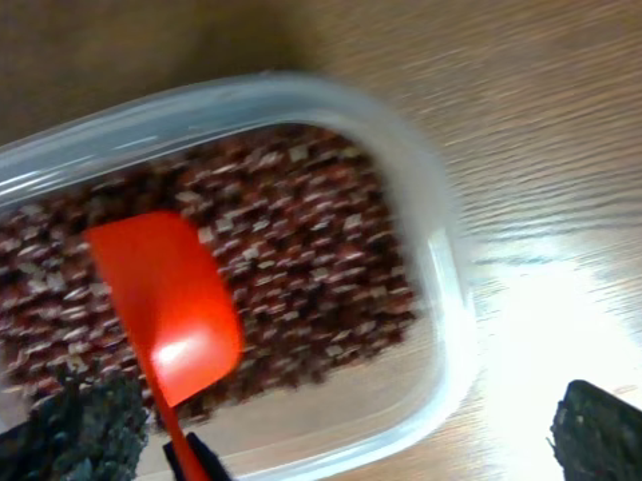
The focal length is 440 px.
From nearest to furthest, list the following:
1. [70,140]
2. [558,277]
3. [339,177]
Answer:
1. [70,140]
2. [339,177]
3. [558,277]

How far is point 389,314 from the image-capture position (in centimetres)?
15.0

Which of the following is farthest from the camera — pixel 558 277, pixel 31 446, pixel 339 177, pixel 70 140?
pixel 558 277

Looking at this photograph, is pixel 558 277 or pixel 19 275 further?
pixel 558 277

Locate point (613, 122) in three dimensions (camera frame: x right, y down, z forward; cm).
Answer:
(12.0, -4.9, 16.7)

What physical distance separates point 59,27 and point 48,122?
0.035 m

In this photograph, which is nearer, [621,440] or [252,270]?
[621,440]

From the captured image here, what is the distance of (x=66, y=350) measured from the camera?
0.148 metres

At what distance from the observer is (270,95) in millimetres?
100

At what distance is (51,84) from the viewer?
0.170 metres

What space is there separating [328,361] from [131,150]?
97 millimetres

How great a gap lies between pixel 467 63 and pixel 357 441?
18.9 cm

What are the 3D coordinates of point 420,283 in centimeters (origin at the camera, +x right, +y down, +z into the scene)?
(3.4, 1.5, 14.4)

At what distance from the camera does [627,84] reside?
162 mm

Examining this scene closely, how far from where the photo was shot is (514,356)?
209mm

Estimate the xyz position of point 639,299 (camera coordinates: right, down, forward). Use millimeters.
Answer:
(154, 29, 197)

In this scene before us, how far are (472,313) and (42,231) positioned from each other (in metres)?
0.172

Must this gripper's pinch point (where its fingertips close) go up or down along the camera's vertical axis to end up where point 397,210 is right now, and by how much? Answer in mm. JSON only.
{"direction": "up", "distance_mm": 44}

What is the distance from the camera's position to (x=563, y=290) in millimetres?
196

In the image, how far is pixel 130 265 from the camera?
0.403ft

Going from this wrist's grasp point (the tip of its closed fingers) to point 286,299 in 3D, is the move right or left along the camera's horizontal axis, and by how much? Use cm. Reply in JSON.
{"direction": "left", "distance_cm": 1.9}

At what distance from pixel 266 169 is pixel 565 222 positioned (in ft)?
0.441

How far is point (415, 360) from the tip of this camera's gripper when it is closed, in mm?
123

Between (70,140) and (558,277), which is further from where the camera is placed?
(558,277)

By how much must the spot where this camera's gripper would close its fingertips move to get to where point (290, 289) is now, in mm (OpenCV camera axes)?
(-18, -18, 56)

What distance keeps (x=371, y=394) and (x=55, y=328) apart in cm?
14.1

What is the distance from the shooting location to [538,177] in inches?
6.95
